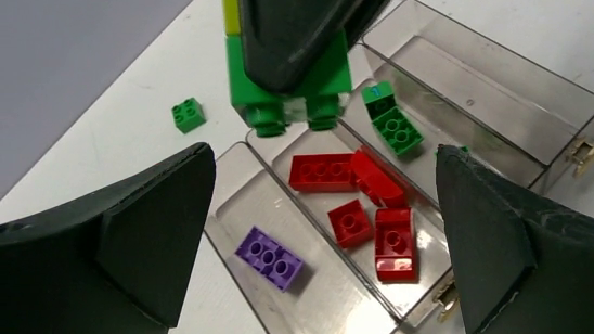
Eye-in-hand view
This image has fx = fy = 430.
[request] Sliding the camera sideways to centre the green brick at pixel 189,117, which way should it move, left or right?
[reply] left
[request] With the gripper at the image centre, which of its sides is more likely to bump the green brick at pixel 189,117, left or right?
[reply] left
